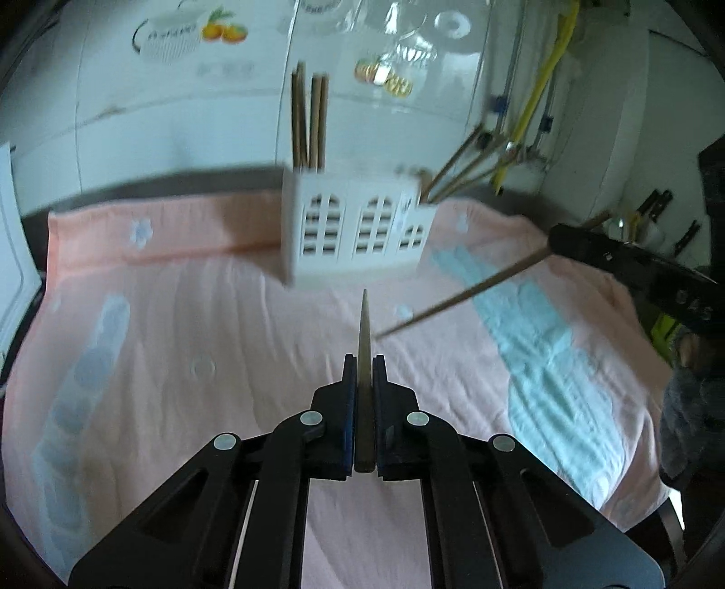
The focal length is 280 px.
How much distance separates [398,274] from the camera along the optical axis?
381 mm

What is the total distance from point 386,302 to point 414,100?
32.9 centimetres

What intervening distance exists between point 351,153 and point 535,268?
408 millimetres

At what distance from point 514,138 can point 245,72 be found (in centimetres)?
51.4

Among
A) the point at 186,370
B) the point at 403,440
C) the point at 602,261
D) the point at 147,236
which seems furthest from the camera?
the point at 147,236

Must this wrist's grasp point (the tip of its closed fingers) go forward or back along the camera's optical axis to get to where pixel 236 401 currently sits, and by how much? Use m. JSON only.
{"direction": "forward", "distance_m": 0.069}

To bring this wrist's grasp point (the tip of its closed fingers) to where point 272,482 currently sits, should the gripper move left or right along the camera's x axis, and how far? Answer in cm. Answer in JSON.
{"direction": "left", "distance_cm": 2.2}

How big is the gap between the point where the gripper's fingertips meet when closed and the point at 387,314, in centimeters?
19.1

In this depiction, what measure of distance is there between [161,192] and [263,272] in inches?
7.67

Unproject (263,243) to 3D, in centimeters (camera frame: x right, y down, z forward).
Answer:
(-14.5, -7.1, 37.6)

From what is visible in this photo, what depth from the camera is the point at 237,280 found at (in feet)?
1.043

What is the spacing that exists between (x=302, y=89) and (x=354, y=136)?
0.737 ft

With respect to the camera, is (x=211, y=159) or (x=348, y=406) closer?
(x=348, y=406)

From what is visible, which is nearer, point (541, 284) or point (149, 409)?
point (149, 409)

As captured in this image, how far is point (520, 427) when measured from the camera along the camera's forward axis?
0.218 m

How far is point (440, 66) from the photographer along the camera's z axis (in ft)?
1.107

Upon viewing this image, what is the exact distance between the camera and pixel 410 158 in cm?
44.0

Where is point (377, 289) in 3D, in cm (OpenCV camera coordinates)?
(1.5, -0.5, 35.6)

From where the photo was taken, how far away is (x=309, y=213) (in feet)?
0.893

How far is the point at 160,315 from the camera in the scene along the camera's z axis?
0.813 feet

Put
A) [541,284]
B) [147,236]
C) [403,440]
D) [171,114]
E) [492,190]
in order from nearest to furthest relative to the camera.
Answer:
[403,440], [171,114], [147,236], [541,284], [492,190]

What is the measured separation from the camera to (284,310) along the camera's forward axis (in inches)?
11.63

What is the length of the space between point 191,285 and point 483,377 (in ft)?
1.150

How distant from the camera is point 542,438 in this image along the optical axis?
0.681 ft

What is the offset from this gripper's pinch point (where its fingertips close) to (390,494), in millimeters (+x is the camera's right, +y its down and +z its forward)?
(18, 111, 33)

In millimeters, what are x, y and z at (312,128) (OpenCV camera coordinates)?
(-44, -139, 204)

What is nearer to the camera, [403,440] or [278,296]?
[403,440]
